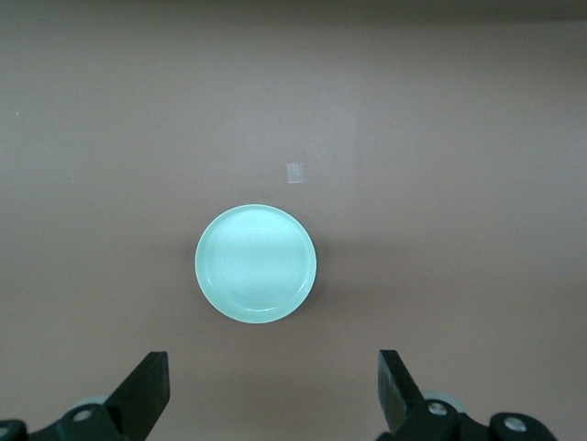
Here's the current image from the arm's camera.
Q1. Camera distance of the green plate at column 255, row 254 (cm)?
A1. 55.6 cm

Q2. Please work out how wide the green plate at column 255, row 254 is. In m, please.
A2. 0.186 m

